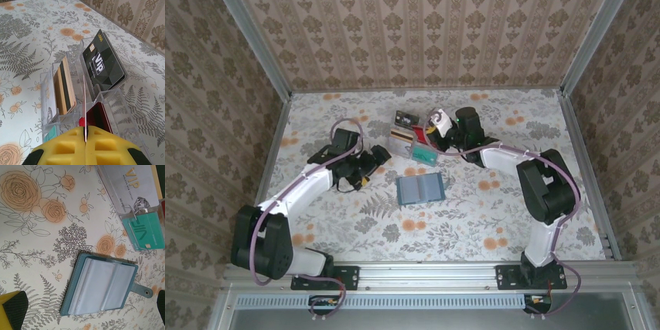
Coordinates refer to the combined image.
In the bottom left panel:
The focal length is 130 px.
<question>Please tell me if, in the camera image, the end effector must shift up or down to be aimed at the white card located at (129, 185). Use a full sentence.</question>
<answer>Going by the hand-eye camera, the hand must shift toward the white card located at (129, 185) up.</answer>
<question>Please estimate how far the teal card located at (143, 233) lies ahead of the gripper tips along its pointing axis. Use a full sentence.</question>
<answer>Counting only the direction the gripper points, the teal card located at (143, 233) is ahead of the jaw tips by 0.157 meters.</answer>
<question>Estimate the left/right move needed to align the gripper with the teal card located at (143, 233). Use a full sentence.</question>
<answer>Centering the tool tip on the teal card located at (143, 233) calls for a sideways translation of 0.094 meters right.</answer>
